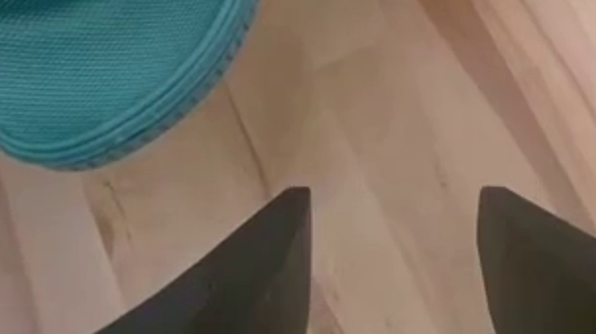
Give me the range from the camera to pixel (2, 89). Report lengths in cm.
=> About 17.4 centimeters.
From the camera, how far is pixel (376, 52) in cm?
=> About 33.5 centimeters.
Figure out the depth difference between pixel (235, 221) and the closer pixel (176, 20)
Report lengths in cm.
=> About 16.5 centimeters.
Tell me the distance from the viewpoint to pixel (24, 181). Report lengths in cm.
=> About 35.7 centimeters.
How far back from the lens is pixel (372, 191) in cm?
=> About 32.7 centimeters.
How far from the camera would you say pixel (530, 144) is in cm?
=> About 31.7 centimeters.
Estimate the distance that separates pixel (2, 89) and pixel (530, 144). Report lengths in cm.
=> About 24.3 centimeters.
